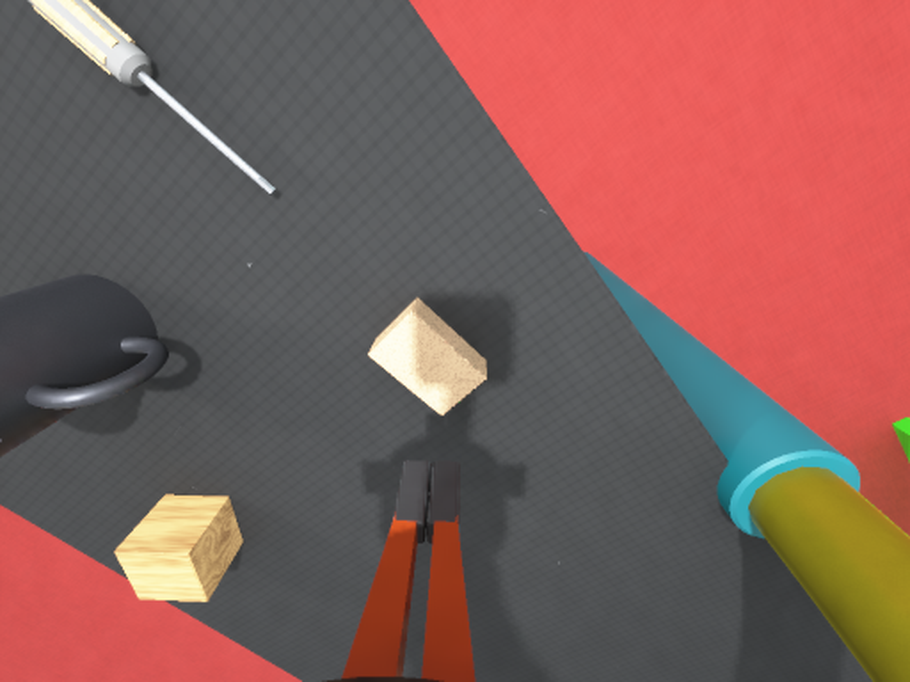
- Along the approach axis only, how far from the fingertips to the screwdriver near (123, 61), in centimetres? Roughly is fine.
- roughly 11 centimetres
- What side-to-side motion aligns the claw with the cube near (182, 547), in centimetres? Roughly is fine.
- left by 19 centimetres
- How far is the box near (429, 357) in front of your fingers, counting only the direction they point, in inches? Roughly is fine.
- roughly 4 inches
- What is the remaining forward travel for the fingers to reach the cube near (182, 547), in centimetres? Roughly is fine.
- roughly 8 centimetres
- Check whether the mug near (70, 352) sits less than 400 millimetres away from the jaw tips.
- yes
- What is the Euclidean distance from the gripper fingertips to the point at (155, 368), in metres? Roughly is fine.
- roughly 0.18 metres
